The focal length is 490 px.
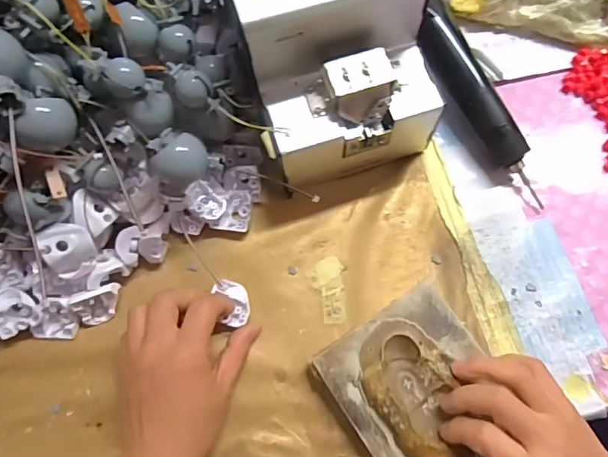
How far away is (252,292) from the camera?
387 mm

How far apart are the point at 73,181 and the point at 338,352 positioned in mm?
219

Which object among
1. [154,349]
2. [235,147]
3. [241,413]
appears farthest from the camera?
[235,147]

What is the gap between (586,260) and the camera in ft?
1.24

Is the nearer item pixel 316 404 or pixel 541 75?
pixel 316 404

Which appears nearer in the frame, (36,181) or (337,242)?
(36,181)

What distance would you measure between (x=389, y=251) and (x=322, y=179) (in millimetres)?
81

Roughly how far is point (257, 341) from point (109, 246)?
0.13m

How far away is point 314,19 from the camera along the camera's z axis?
30.2cm

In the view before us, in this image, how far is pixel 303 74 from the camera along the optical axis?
1.132 ft

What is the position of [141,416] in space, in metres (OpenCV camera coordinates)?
(-0.099, 0.117, 0.320)

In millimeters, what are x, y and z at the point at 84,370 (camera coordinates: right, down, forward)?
(-159, 103, 379)

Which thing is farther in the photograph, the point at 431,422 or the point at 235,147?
the point at 235,147

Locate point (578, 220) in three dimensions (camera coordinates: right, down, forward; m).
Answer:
(0.232, -0.007, 0.388)

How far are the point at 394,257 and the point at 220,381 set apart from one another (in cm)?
15.7

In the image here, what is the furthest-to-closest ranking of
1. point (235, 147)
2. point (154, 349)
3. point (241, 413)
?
point (235, 147)
point (241, 413)
point (154, 349)

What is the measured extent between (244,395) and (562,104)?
0.37 metres

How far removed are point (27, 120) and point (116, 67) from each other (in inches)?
2.40

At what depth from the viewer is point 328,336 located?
374 millimetres

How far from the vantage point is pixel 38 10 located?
0.987ft

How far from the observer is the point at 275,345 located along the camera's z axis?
37.4cm

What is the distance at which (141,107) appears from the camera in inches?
13.05

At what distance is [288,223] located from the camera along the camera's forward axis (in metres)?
0.40
